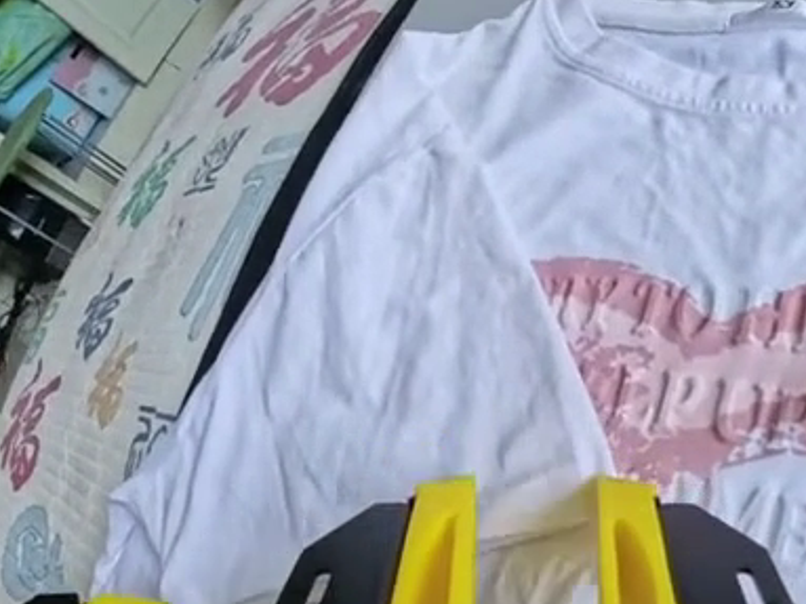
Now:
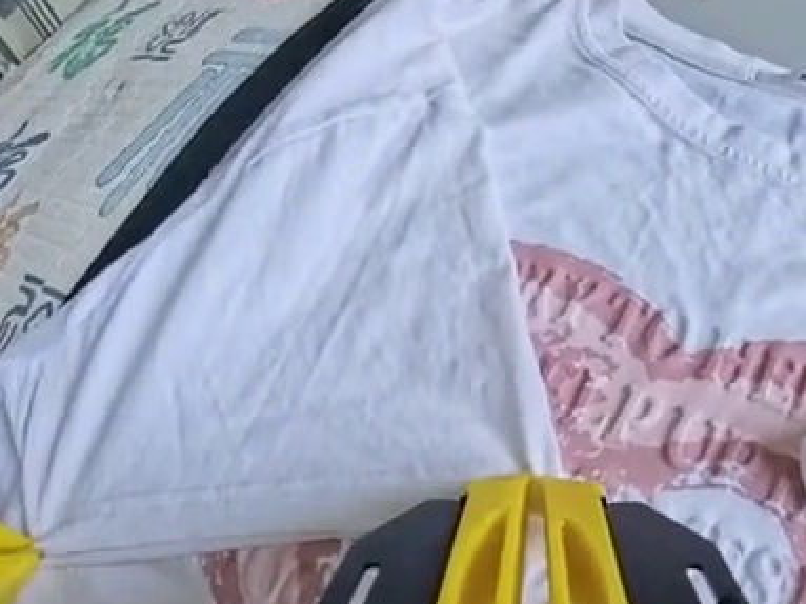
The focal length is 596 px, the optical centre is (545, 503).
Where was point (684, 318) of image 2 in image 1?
[711, 288]
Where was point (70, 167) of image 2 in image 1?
[157, 304]
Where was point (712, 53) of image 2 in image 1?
[684, 14]
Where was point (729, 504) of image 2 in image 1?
[792, 468]
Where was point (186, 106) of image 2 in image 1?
[240, 222]
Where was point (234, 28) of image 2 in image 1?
[262, 142]
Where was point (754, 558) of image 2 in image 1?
out of view
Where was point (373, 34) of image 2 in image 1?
[370, 110]
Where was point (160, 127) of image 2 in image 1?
[223, 247]
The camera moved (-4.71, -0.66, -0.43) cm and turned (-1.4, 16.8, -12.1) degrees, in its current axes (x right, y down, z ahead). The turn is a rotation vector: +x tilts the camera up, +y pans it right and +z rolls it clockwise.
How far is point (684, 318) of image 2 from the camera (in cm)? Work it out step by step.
In image 1: (711, 288)
Lens distortion: too large to triangulate
Depth by eye ≈ 26.6 cm
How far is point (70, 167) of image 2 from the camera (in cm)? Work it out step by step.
In image 1: (157, 304)
Lens distortion: too large to triangulate
Depth by eye ≈ 39.0 cm
